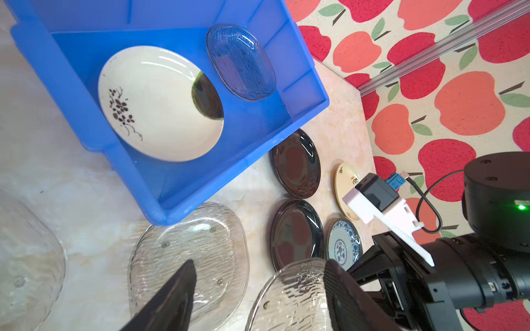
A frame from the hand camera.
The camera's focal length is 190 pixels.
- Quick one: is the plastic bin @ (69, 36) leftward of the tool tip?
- yes
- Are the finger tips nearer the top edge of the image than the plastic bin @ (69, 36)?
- no
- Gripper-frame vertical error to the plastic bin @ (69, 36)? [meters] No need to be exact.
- up: 0.11 meters
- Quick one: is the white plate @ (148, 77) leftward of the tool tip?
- yes
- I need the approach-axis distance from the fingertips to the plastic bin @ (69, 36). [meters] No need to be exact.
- 0.19 meters
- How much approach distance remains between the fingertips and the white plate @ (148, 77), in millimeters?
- 210 millimeters
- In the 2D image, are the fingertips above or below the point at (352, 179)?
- below
